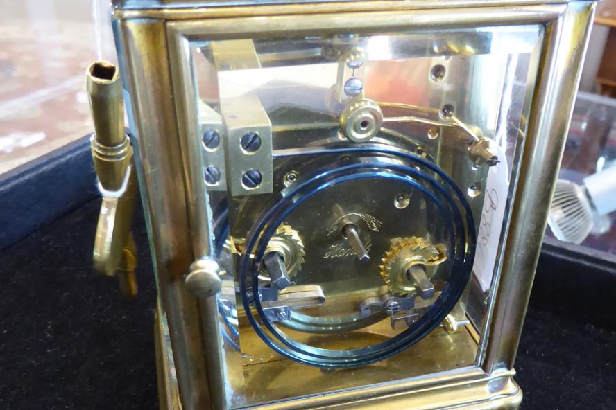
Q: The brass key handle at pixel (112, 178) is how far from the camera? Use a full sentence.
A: The depth of the brass key handle at pixel (112, 178) is 24.0cm.
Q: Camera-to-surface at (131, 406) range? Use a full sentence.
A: The surface at (131, 406) is at a depth of 28.4cm.
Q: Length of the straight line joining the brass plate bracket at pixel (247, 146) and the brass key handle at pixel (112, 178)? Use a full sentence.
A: The distance of the brass plate bracket at pixel (247, 146) from the brass key handle at pixel (112, 178) is about 4.9cm.
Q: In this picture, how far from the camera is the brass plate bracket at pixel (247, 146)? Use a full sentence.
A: Judging by eye, the brass plate bracket at pixel (247, 146) is 20.7cm from the camera.
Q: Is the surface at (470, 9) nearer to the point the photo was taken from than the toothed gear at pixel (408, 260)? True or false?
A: True
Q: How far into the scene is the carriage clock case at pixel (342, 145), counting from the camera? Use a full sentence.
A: Judging by eye, the carriage clock case at pixel (342, 145) is 22.0cm from the camera.
